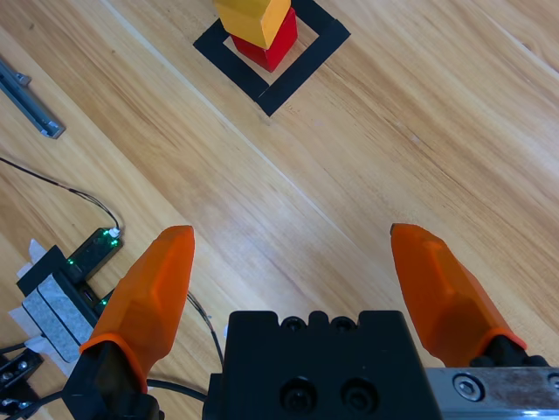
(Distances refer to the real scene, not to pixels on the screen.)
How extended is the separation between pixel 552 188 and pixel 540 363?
0.850 ft

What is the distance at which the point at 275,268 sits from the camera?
0.302 meters

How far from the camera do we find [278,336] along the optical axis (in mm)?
75

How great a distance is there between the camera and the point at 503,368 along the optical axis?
2.99 inches

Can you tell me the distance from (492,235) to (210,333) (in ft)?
0.840

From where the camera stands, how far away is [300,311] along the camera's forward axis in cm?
29.9

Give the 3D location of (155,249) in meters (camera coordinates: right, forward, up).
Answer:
(-0.042, 0.117, -0.011)

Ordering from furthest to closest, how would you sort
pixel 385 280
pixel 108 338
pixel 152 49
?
pixel 152 49, pixel 385 280, pixel 108 338

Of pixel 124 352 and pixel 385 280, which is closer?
pixel 124 352

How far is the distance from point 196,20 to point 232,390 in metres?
0.340

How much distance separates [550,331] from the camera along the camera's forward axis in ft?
0.904

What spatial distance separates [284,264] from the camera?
302 mm

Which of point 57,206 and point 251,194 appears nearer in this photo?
point 251,194

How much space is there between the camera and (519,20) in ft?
0.934

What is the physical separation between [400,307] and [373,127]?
15.6 centimetres

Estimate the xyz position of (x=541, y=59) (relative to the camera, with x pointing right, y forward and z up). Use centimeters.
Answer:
(21.8, 28.2, 13.1)

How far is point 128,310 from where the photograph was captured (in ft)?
0.310

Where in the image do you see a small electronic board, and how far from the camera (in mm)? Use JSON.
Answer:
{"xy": [87, 254], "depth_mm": 308}
